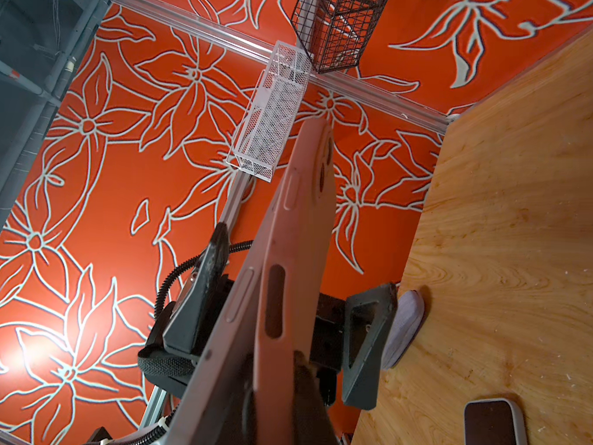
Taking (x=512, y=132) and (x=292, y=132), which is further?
(x=292, y=132)

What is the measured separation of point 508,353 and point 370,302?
0.918 feet

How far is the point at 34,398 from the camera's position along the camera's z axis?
662 mm

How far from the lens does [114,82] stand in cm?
71.2

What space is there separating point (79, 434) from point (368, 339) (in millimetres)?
818

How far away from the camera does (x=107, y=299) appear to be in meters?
0.69

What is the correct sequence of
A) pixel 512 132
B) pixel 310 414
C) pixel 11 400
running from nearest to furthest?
pixel 310 414 < pixel 512 132 < pixel 11 400

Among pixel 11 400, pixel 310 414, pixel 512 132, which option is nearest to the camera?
pixel 310 414

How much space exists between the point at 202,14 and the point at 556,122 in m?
0.74

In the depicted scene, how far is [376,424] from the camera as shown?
58.9cm

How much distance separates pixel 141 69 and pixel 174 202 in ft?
1.13

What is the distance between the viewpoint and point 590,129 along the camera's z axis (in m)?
0.36

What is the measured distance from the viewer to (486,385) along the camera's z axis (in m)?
0.38

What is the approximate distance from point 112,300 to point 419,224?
0.74 meters

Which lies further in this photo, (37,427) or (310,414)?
(37,427)

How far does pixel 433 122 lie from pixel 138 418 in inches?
37.83

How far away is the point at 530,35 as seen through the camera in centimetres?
47.3

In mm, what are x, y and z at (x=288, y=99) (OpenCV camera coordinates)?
(-21, -271, 668)

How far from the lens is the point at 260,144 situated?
0.65 m

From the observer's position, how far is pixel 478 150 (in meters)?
0.56

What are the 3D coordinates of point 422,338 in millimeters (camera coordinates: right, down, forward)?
(213, 183, 538)

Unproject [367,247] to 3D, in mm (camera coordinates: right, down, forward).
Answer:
(170, 53, 744)

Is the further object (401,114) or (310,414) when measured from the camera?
(401,114)
